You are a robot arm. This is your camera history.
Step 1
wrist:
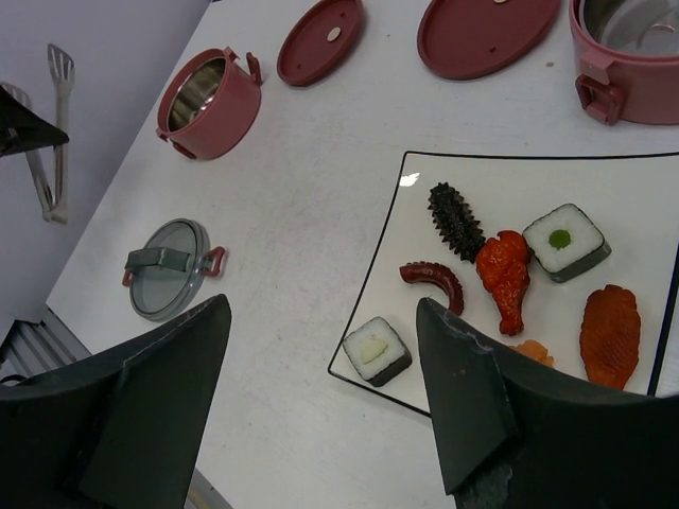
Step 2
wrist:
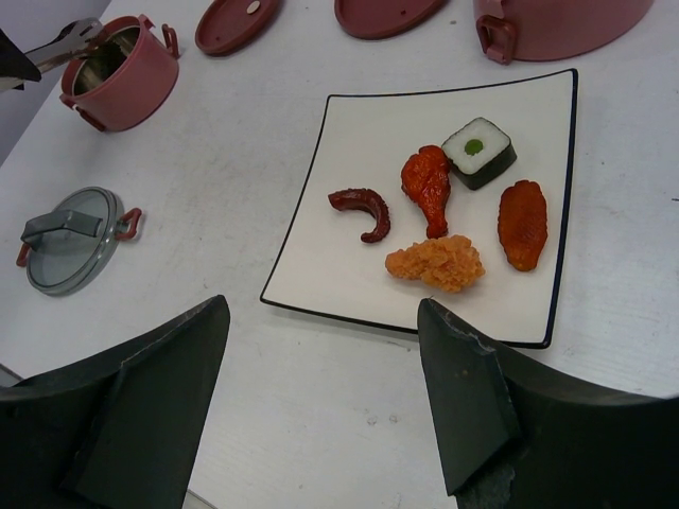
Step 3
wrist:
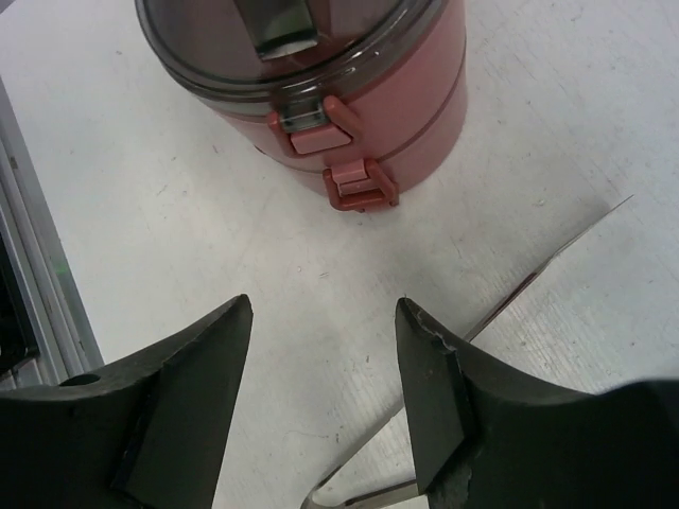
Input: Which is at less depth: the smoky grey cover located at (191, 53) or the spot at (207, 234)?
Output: The smoky grey cover located at (191, 53)
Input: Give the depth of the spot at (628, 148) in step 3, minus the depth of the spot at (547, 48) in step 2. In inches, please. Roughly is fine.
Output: -3in
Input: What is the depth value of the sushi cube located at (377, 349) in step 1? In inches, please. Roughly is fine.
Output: ~13in
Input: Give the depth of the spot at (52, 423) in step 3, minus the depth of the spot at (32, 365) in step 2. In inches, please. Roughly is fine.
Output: -16in
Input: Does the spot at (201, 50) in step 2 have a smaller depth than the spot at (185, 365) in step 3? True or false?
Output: False
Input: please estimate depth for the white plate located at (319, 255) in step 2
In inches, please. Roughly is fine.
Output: ~14in
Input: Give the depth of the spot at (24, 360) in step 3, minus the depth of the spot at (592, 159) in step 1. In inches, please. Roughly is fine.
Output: 2in
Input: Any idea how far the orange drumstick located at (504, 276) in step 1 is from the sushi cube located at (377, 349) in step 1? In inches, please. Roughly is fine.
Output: ~4in
